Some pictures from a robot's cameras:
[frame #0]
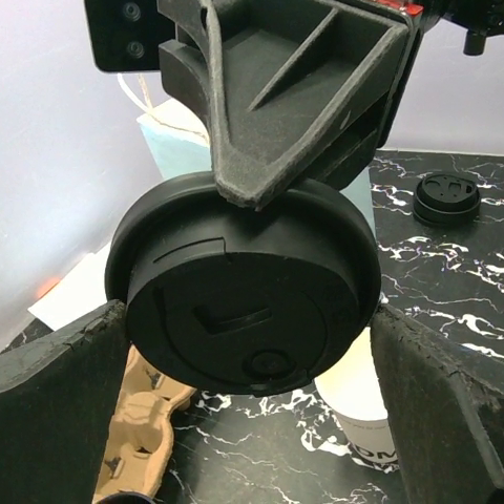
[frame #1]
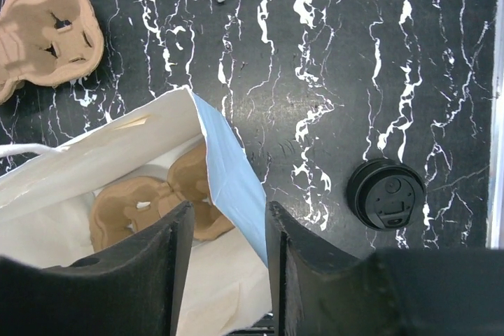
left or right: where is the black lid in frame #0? right
